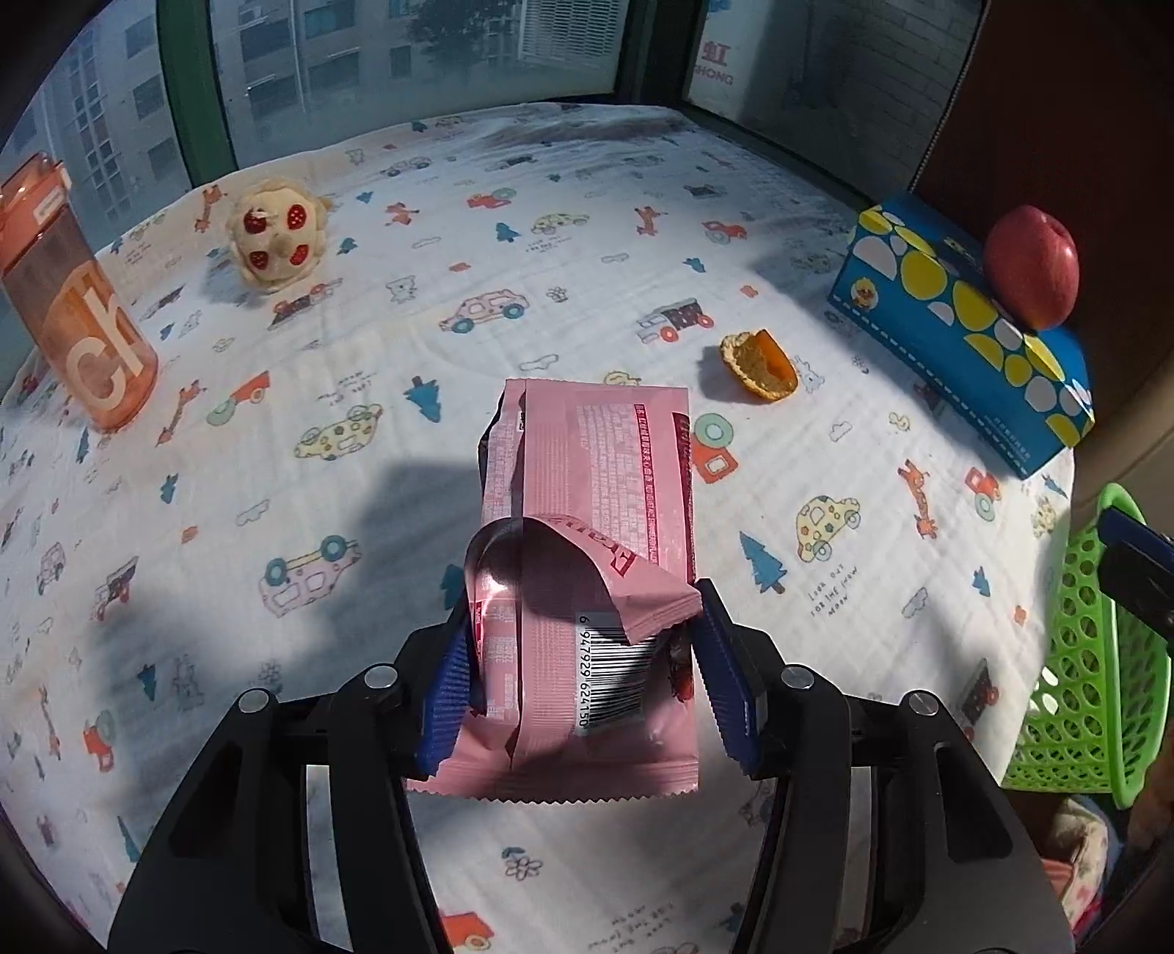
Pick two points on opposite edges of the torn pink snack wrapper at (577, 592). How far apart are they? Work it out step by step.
Actual size ≈ 5.6 cm
Edge pixels: (466, 586), (699, 600)
Apparent size = √((699 - 466)² + (600 - 586)²) = 233 px
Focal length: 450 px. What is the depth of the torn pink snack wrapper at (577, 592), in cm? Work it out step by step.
Distance = focal length × actual size / apparent size = 450 × 5.6 / 233 = 10.8 cm
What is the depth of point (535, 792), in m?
0.094
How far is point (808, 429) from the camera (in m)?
0.230
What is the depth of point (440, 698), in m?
0.075
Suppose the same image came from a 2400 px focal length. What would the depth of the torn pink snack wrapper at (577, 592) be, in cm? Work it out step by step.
Distance = focal length × actual size / apparent size = 2400 × 5.6 / 233 = 57.7 cm
